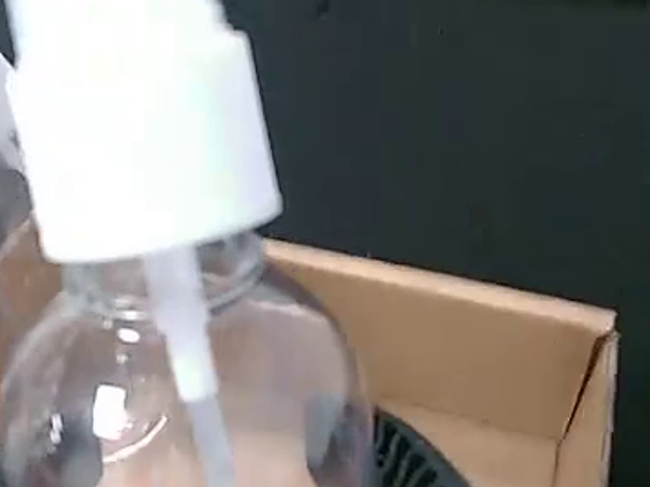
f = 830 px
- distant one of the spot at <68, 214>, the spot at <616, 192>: The spot at <616, 192>
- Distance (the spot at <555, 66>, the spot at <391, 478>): 24.7cm
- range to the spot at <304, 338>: 10.3cm
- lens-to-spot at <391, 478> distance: 11.0cm
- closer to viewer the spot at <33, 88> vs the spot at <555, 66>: The spot at <33, 88>
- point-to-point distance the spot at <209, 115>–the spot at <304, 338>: 3.1cm
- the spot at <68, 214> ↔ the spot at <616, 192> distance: 22.7cm
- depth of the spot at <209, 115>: 8.8cm
